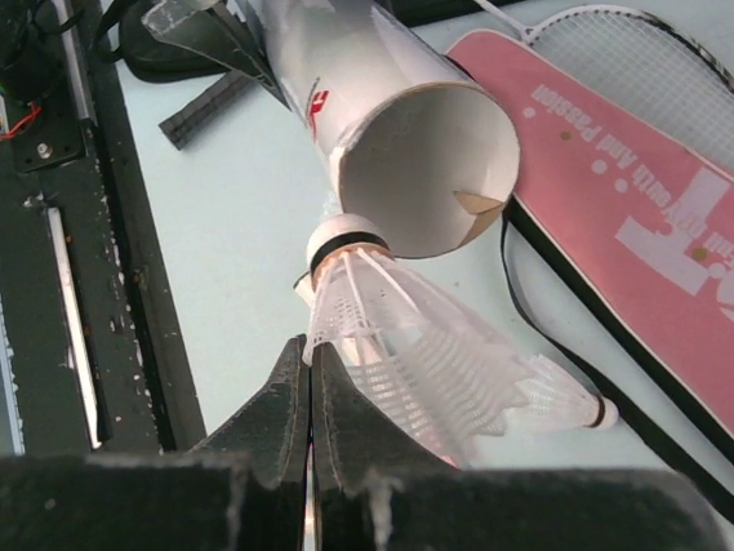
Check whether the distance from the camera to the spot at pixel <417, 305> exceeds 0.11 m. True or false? true
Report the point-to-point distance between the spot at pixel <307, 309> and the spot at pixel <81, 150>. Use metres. 0.278
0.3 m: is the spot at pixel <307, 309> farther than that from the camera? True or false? true
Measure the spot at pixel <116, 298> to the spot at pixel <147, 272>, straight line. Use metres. 0.037
